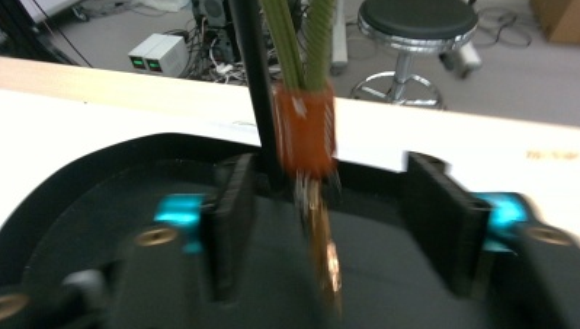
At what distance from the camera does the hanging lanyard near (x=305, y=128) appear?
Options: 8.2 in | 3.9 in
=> 3.9 in
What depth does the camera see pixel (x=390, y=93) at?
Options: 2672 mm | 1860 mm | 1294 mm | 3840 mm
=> 1294 mm
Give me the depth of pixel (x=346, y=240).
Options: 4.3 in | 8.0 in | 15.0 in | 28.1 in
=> 8.0 in
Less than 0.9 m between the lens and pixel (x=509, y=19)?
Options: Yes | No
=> No
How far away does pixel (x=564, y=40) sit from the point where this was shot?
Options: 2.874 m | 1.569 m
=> 1.569 m
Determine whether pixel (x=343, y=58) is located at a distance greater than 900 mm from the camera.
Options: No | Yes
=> Yes
